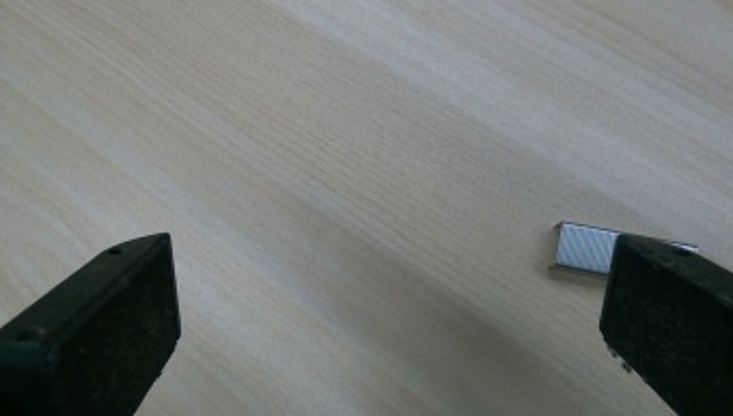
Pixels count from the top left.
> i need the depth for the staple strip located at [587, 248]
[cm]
12.9
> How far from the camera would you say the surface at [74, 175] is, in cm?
17.2
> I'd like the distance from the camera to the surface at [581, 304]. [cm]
13.5
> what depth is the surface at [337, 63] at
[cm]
16.1
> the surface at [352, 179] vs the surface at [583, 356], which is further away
surface at [352, 179]
